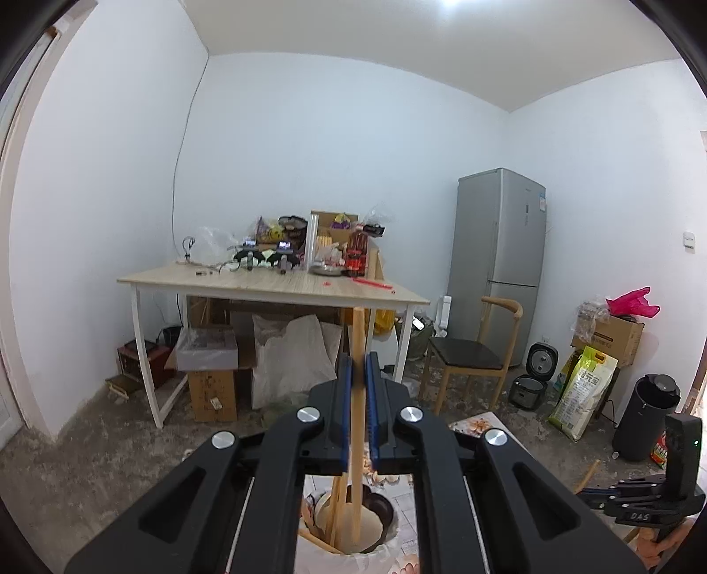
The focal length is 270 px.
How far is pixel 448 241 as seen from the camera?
7.736 feet

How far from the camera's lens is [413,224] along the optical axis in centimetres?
226.5

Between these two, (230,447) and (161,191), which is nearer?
(230,447)

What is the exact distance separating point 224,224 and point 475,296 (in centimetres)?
210.9

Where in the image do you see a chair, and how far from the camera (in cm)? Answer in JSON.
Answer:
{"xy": [468, 353], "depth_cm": 130.5}

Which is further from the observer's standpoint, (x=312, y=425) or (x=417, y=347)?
(x=417, y=347)

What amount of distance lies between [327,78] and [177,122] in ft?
4.56

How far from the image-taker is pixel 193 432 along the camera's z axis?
3.279 feet

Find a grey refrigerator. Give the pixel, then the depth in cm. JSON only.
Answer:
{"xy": [504, 247], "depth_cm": 177.9}

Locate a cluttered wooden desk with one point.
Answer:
[274, 282]

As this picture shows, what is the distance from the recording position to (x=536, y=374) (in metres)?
1.54

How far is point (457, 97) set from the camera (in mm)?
2123

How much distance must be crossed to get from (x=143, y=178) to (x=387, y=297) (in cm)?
184.5

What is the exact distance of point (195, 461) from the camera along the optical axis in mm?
52

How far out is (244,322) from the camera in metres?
1.80

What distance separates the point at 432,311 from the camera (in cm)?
238.9

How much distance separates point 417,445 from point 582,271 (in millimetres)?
2288

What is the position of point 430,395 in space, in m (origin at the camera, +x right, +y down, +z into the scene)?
(0.494, 0.632, 1.628)

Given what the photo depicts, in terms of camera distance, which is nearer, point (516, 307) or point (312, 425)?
point (312, 425)

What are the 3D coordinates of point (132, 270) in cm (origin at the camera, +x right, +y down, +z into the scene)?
(-152.7, -18.4, 141.1)
